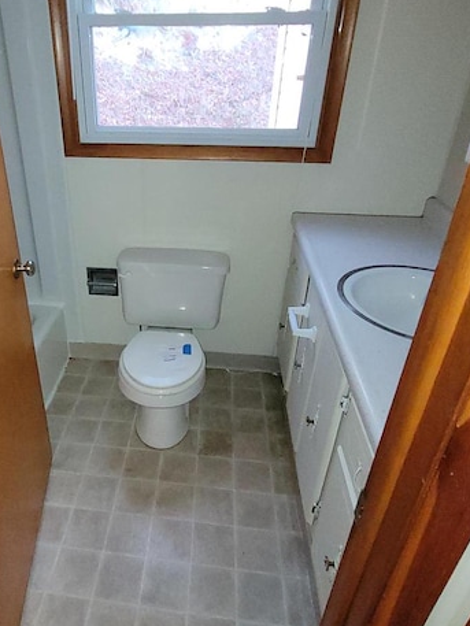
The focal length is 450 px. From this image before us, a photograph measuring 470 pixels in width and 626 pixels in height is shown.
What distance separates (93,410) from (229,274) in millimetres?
912

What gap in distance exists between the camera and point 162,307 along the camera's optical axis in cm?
205

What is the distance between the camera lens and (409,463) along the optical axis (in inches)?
23.3

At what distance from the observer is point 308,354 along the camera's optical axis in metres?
1.66

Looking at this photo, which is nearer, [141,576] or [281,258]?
[141,576]

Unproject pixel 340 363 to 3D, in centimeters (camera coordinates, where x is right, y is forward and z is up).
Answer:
(26, 126, -13)

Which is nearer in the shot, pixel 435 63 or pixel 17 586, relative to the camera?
pixel 17 586

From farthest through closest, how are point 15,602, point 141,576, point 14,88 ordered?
point 14,88 → point 141,576 → point 15,602

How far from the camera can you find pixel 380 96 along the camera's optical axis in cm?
181

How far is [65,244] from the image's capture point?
2.09 meters

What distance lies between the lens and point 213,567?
5.10 ft

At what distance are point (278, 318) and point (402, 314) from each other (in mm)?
757

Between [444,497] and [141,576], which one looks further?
[141,576]

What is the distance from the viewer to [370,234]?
1877mm

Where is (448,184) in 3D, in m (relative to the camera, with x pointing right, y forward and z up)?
(0.80, 1.89, 0.51)

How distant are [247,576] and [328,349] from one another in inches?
31.7

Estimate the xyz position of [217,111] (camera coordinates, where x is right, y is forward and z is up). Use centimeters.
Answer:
(-9, 187, 85)

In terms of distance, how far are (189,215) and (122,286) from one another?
445 mm

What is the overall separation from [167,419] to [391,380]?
1.05 m

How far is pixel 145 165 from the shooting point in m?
1.91

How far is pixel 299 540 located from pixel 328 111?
1.62 m

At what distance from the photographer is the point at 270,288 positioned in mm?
2223

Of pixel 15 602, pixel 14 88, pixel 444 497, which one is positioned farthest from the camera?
pixel 14 88
